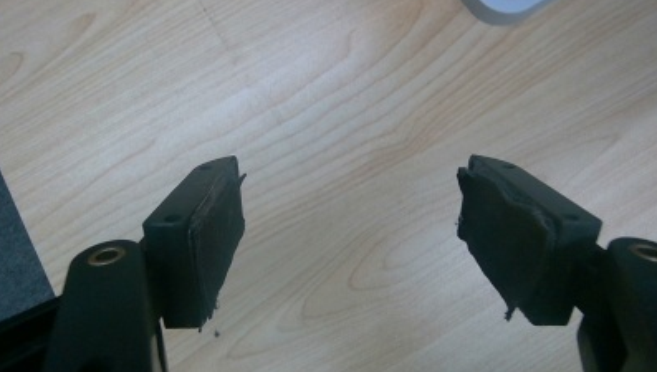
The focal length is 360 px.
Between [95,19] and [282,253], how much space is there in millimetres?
188

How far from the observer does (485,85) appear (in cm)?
21.1

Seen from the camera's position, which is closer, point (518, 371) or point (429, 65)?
point (518, 371)

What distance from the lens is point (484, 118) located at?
208 millimetres

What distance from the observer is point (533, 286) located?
0.08 meters

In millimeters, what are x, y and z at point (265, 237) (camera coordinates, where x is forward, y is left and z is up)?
(200, 35, -29)

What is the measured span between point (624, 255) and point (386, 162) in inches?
5.60

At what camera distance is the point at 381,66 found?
214 millimetres

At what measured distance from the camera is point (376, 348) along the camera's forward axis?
0.620 ft

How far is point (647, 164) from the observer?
7.91 inches

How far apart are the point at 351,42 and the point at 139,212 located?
15.9 cm

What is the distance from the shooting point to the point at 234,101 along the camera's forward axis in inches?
8.38

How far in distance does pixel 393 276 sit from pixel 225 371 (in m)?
0.10

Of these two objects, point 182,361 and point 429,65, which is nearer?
point 182,361

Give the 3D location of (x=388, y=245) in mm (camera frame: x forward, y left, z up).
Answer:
(197, -33, -33)

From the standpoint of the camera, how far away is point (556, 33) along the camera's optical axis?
0.21 metres

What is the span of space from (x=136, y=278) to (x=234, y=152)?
0.15 meters

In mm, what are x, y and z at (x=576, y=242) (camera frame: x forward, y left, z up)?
(71, -49, -11)

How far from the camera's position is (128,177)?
0.21m

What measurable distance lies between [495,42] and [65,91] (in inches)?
10.29
